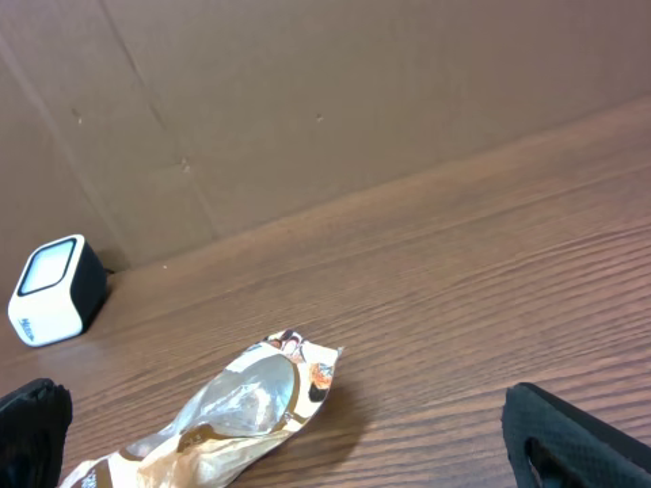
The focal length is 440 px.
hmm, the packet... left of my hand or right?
Left.
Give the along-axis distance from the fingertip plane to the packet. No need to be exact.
0.14 metres.
